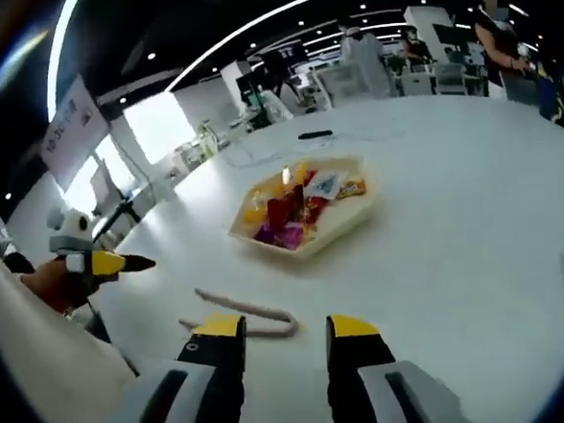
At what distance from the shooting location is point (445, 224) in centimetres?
17.3

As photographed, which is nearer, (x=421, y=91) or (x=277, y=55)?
(x=421, y=91)

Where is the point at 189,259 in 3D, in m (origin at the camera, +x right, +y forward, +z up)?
(-0.160, 0.320, -0.081)

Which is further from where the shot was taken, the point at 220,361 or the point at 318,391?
the point at 318,391

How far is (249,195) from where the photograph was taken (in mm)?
341

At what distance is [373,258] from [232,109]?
22.267 feet

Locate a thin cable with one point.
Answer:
(314, 134)

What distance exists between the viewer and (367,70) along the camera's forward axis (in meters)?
1.216

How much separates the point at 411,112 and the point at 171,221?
0.808 meters

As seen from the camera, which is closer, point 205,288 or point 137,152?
point 205,288

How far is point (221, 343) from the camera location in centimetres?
7.2

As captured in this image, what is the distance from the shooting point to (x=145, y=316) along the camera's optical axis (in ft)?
0.791

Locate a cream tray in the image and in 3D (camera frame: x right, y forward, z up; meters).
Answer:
(307,248), at (0.025, 0.201, -0.037)

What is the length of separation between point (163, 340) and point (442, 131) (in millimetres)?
648

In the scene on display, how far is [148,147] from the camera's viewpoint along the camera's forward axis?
397.7 cm

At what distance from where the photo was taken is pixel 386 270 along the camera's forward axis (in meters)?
0.170

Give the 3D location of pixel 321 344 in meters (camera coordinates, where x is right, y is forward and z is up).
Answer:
(0.032, 0.140, -0.109)

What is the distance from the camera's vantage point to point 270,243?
0.237 metres

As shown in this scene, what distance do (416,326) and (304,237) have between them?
14.5cm
